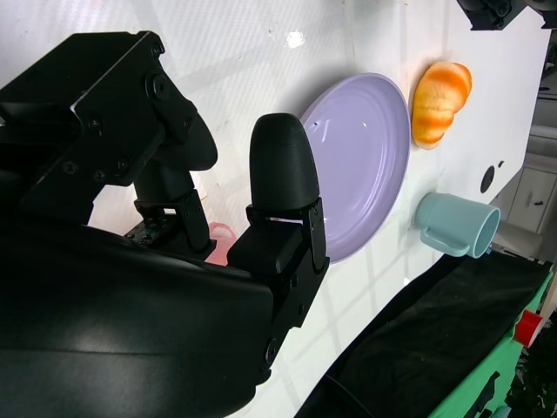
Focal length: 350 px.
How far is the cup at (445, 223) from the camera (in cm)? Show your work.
Real size ~ 11.3 cm
Edges: (414, 215), (493, 236)
Apparent size = sqrt((493 - 414)**2 + (236 - 215)**2) = 82 px
Distance from the camera = focal length * real size / apparent size = 350 * 11.3 / 82 = 48.2 cm
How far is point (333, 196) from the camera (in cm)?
37.7
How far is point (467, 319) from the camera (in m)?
0.88
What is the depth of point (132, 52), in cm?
8.2
